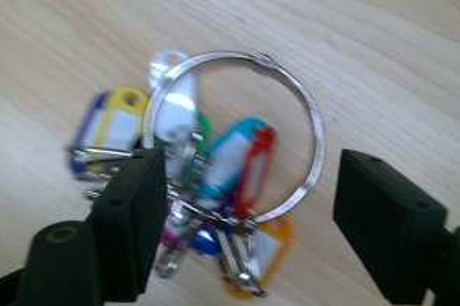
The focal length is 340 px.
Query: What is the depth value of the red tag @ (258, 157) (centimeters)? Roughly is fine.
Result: About 16 cm.
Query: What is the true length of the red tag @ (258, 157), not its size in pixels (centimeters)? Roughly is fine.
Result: About 4 cm.
